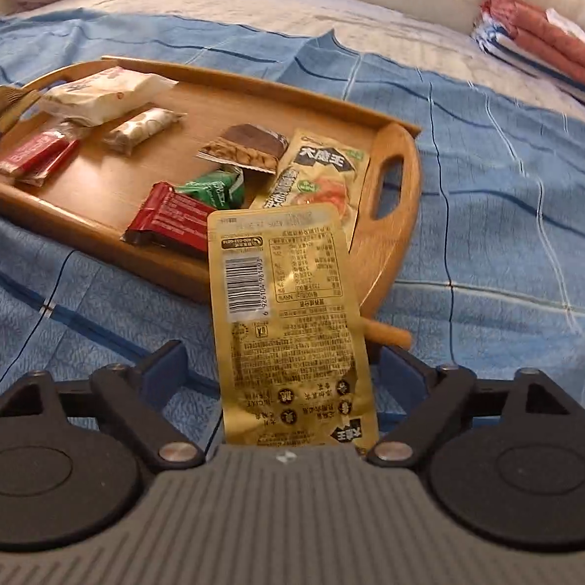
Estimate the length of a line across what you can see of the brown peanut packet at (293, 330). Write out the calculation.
True span ≈ 5.5 cm
Edges: (215, 339), (360, 324)
Apparent span = sqrt((360 - 215)^2 + (339 - 324)^2) = 146 px
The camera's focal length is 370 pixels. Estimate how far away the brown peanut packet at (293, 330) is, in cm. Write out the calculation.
Depth = focal length * true span / apparent span = 370 * 5.5 / 146 = 13.9 cm
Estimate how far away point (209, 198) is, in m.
0.20
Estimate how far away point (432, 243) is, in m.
0.24
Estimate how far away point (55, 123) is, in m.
0.28
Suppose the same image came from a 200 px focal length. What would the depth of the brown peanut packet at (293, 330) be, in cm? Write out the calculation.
Depth = focal length * true span / apparent span = 200 * 5.5 / 146 = 7.5 cm
